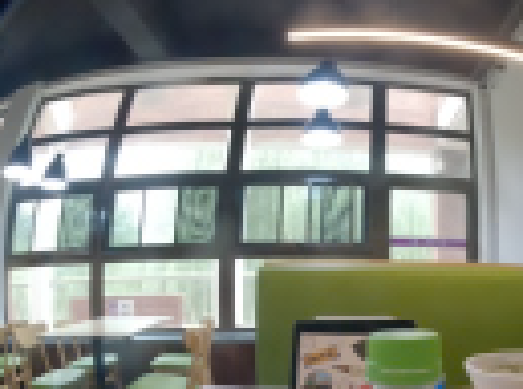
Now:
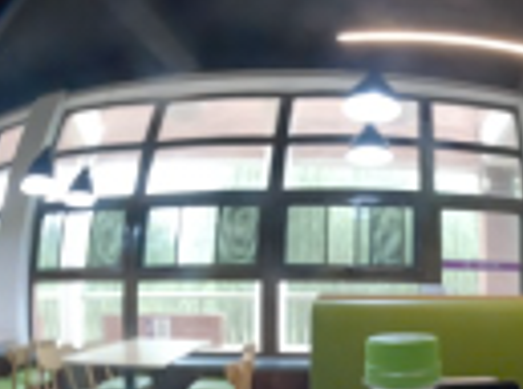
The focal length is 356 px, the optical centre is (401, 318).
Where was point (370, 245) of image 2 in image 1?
[322, 223]
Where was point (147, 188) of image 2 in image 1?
[115, 172]
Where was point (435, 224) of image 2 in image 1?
[385, 204]
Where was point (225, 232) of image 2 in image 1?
[184, 214]
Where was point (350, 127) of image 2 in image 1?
[306, 111]
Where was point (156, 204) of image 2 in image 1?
[121, 188]
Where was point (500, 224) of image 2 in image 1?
[448, 204]
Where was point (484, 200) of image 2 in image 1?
[433, 180]
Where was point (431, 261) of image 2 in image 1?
[379, 238]
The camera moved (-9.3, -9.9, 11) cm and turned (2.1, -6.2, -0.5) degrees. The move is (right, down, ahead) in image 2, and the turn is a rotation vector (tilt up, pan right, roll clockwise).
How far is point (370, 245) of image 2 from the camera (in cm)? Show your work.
Match in image 1: (322, 223)
Lens distortion: small
Without the rotation = (322, 223) rotated by (-2.1, 6.2, 0.5) degrees = (363, 238)
Parallax in x = 363 - 370 = -7 px, too small to triangulate
Estimated depth: about 294.9 cm
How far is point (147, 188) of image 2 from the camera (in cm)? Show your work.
Match in image 1: (115, 172)
Lens distortion: too large to triangulate
Estimated depth: about 242.3 cm
